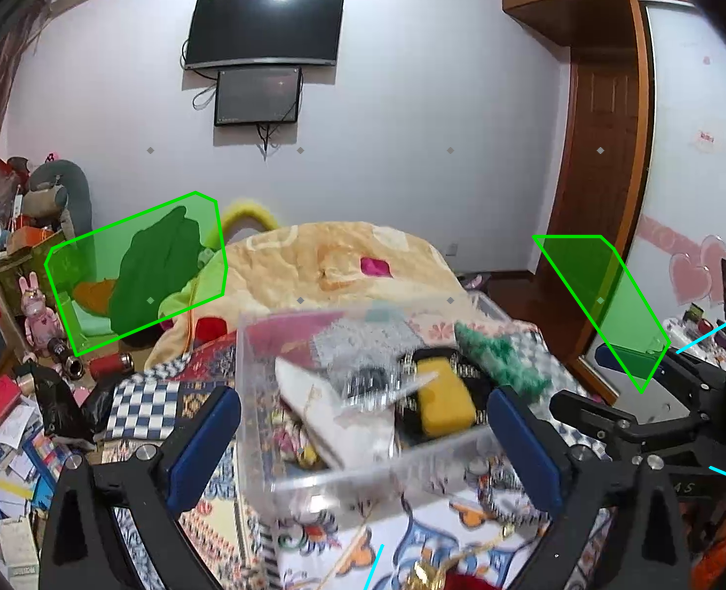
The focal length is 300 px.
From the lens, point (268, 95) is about 44.3 in away.
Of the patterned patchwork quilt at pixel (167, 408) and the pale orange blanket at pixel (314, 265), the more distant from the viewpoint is the pale orange blanket.
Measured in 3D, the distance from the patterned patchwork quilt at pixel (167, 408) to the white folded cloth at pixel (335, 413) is 7.2 in.
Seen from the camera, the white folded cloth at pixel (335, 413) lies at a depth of 7.5 in.
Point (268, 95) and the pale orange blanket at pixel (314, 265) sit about 37.8 in from each other.
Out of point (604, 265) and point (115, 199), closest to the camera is point (115, 199).
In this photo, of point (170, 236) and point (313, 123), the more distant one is point (313, 123).
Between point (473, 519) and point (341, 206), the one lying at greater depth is point (341, 206).
